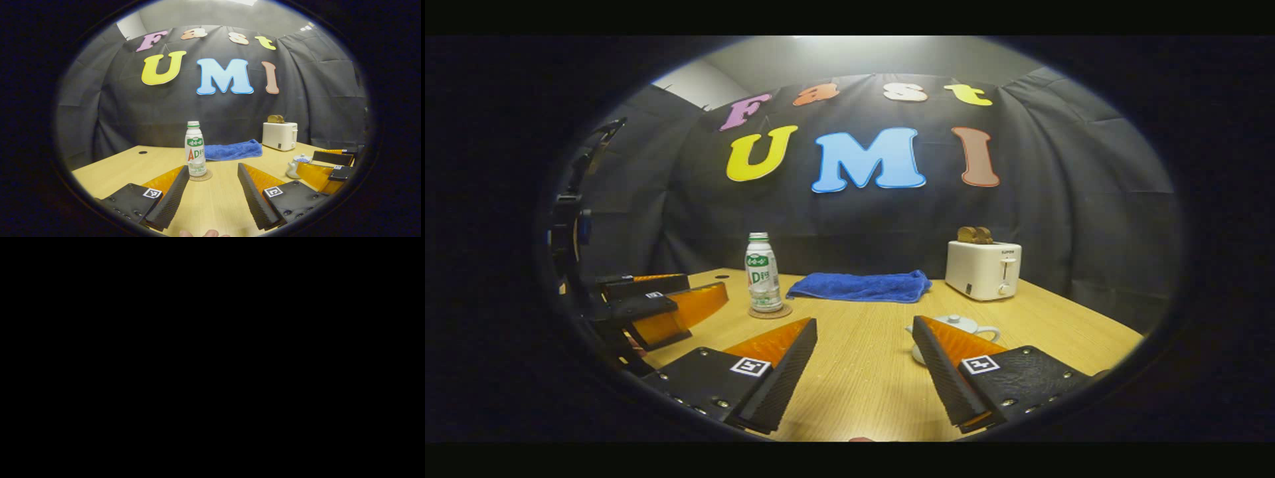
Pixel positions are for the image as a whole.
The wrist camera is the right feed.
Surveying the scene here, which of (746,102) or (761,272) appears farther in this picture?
(746,102)

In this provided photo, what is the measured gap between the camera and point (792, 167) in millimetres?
710

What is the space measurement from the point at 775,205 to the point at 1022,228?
0.891m

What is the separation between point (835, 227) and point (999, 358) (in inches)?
25.48

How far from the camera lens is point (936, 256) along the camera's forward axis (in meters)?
0.628

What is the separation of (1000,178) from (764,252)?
0.749 m

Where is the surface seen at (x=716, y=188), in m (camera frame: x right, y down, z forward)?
(-0.604, -0.283, 0.761)

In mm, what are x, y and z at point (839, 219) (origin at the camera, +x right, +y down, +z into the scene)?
(-40, -92, 681)

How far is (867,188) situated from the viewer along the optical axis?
65.4 cm

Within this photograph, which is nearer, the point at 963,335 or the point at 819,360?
the point at 963,335

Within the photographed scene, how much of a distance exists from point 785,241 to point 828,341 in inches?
20.36

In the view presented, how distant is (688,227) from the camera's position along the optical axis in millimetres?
789

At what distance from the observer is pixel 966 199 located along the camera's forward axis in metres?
0.591

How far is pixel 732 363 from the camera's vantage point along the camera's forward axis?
66 mm

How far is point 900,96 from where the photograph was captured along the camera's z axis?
628 millimetres

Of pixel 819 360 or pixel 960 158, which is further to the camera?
pixel 960 158

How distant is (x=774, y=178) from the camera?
722mm
